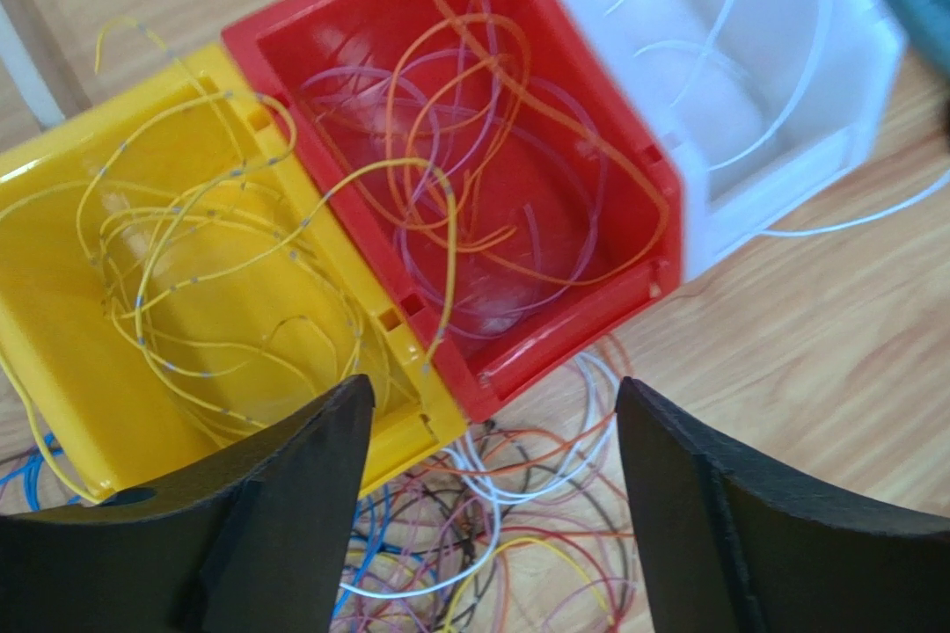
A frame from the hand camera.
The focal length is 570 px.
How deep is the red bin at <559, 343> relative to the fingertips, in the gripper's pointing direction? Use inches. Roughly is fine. 3 inches
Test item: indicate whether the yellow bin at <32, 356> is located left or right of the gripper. left
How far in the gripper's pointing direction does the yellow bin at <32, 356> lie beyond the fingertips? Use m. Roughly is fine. 0.03 metres
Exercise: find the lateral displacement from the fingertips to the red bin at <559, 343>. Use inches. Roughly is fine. right: 1 inch
